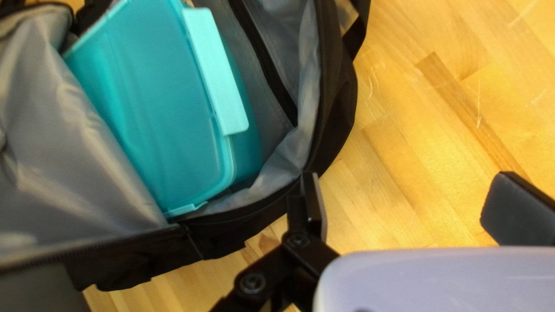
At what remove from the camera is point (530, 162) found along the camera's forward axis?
0.758 feet

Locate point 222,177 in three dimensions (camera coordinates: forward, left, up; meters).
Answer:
(0.246, 0.044, -0.013)

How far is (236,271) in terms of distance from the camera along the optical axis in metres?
0.371

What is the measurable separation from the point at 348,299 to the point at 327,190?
9.41 inches

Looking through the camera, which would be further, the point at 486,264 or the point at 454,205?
the point at 454,205

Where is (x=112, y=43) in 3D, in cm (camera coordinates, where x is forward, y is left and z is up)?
(27.7, 14.9, 10.8)

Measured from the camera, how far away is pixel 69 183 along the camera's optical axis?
0.273 metres

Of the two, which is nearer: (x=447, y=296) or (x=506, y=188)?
(x=447, y=296)

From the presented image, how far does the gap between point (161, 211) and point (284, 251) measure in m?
0.199

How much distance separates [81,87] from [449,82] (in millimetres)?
326

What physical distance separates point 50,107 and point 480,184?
377mm

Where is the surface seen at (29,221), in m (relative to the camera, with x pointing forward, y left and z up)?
(0.271, 0.221, -0.053)

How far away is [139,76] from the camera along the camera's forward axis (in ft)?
0.878

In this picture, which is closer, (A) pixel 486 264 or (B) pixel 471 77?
(A) pixel 486 264

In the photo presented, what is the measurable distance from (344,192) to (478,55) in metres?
0.158

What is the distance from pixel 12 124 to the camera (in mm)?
280

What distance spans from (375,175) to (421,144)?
48mm

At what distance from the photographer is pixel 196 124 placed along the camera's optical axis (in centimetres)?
24.9

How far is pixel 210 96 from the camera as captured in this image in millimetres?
240

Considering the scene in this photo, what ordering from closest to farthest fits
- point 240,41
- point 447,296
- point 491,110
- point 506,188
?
point 447,296, point 506,188, point 491,110, point 240,41

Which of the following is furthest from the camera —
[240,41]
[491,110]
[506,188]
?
[240,41]

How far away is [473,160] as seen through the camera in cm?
24.7

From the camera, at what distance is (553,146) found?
224 millimetres
